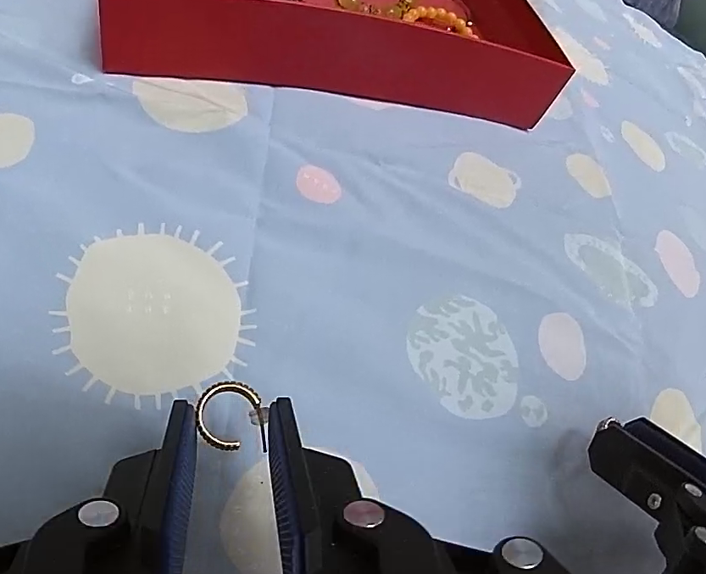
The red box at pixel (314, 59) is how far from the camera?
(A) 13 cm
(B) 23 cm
(B) 23 cm
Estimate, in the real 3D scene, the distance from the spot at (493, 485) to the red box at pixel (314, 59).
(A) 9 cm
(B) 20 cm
(B) 20 cm
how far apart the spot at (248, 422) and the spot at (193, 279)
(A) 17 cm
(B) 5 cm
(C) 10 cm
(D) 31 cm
(B) 5 cm
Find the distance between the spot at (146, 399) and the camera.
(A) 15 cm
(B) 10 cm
(A) 15 cm
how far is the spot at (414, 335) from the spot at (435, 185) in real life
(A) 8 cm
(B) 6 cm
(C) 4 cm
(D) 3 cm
(A) 8 cm
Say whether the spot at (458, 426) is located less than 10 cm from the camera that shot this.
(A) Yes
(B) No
(B) No
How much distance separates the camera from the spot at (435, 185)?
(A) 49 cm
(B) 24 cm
(B) 24 cm
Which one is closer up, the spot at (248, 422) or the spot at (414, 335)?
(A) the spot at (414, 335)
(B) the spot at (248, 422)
(B) the spot at (248, 422)
